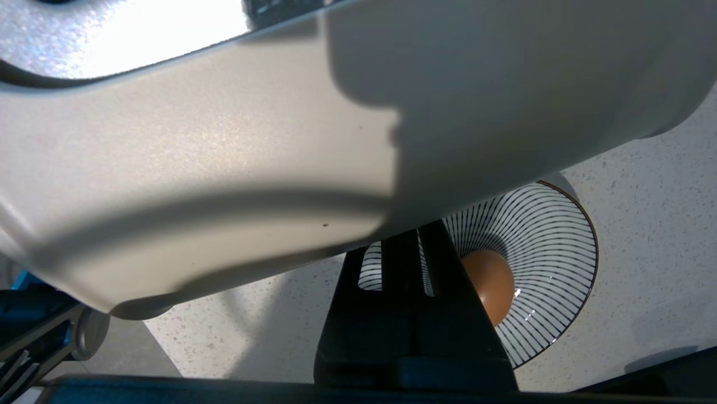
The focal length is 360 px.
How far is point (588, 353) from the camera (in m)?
0.338
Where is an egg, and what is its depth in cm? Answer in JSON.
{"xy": [486, 267], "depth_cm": 23.1}
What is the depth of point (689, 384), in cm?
36.2
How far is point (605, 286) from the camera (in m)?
0.302
